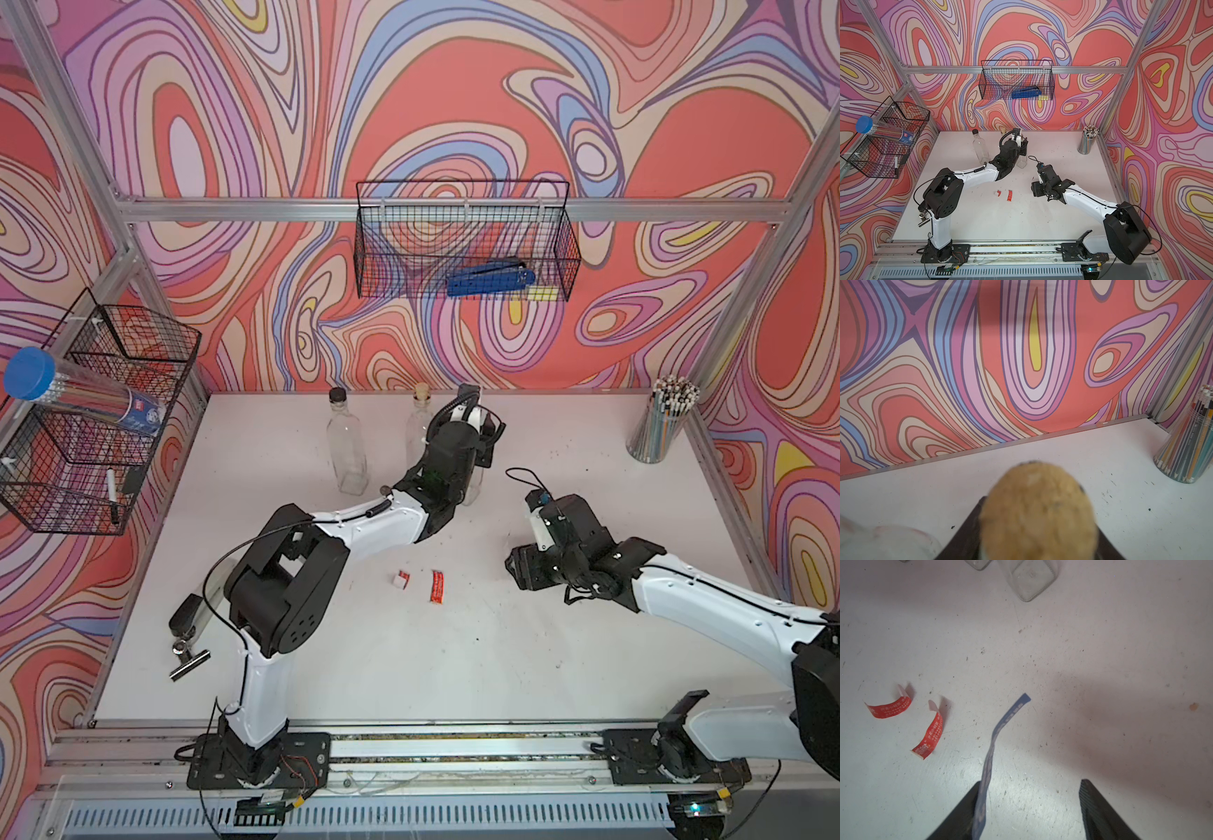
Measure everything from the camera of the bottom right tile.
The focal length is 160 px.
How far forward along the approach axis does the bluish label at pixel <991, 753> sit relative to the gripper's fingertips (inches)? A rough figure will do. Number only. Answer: 3
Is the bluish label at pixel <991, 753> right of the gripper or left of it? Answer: left
